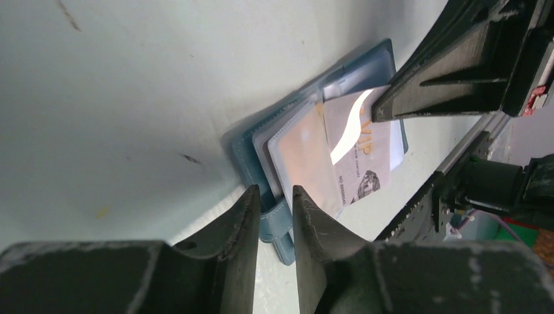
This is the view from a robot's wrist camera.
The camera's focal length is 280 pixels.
Q1. how far do the fingers have to go forward to get to the wallet near column 360, row 73
(in cm)
A1. Looks like 8.8 cm.

Q2. Horizontal alignment with the wallet near column 360, row 73 requires moving which way, left or right?
A2. I'd say right.

